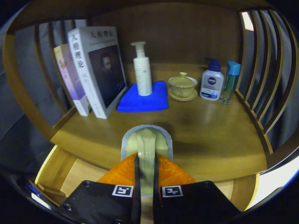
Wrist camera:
[request] What is the distance between the camera and the blue-capped lotion bottle at pixel (211, 84)?
A. 46.6 centimetres B. 17.4 centimetres C. 10.6 centimetres D. 28.5 centimetres
[reply] D.
[request] For a 10 centimetres opening, is the lidded teacup at pixel (182, 85) narrow enough?
A. No B. Yes
[reply] B.
[request] distance camera the lidded teacup at pixel (182, 85)
A. 29.0 centimetres B. 51.1 centimetres
[reply] A.
[request] The countertop at pixel (204, 142) and the blue cloth at pixel (143, 100): which of them is farther from the lens?
A. the blue cloth B. the countertop
[reply] A.
[request] Can you estimate how far the blue cloth at pixel (143, 100) is from the blue-capped lotion bottle at pixel (211, 84)?
A. 1.9 centimetres B. 8.9 centimetres C. 19.2 centimetres D. 4.2 centimetres
[reply] C.
